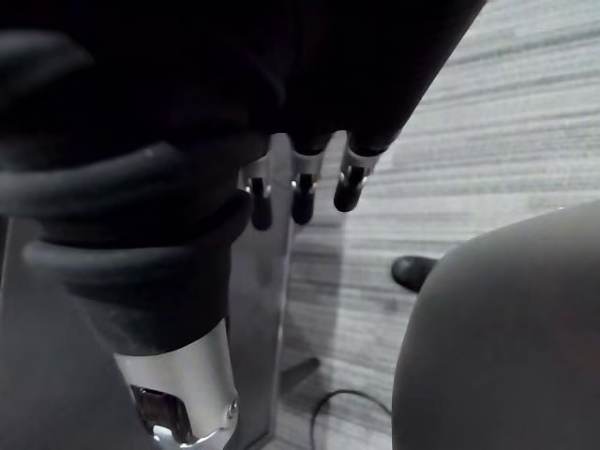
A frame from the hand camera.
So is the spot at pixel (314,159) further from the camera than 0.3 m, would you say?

No.

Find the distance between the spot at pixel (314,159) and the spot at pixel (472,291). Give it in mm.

Approx. 117 mm.

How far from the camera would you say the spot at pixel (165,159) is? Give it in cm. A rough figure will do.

Approx. 4 cm.

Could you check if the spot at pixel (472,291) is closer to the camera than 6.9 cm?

No.

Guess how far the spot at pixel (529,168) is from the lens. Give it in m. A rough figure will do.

Approx. 0.49 m.

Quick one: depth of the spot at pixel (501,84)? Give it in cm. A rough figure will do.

Approx. 51 cm.

